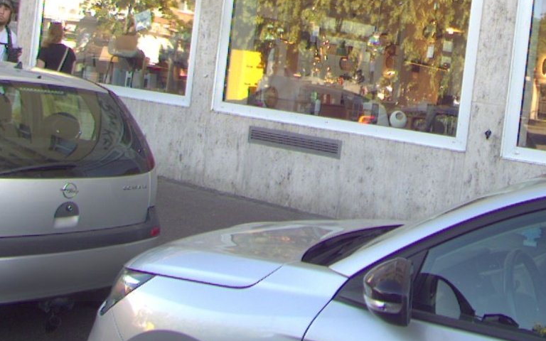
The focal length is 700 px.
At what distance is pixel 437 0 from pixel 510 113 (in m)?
6.62

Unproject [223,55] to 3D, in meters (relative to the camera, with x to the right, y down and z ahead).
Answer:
(-0.56, -1.31, 8.31)

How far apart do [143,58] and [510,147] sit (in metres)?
5.20

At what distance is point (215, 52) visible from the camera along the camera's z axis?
27.5 feet

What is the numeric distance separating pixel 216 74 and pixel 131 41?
215cm

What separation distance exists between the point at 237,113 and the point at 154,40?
1832mm

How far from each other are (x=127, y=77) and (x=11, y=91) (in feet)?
19.8

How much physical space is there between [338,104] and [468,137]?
4.29 meters

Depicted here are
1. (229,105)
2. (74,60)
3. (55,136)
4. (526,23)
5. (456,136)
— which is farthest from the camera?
(74,60)

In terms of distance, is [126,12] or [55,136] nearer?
[55,136]

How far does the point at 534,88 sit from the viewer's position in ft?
21.2

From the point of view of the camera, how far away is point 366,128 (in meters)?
7.13

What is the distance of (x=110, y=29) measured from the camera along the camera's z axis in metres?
10.4

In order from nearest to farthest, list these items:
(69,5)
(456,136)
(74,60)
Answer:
(456,136)
(74,60)
(69,5)

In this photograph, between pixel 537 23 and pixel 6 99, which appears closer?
pixel 6 99

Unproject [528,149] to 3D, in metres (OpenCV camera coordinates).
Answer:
(2.30, -0.17, 6.08)

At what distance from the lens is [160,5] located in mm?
15522

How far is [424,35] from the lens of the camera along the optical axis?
1199 centimetres

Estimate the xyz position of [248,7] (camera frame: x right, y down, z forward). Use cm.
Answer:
(-29, -191, 854)

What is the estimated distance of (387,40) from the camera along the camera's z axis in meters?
18.7

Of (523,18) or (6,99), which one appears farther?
(523,18)

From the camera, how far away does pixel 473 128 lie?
635cm

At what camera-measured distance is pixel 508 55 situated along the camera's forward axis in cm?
609
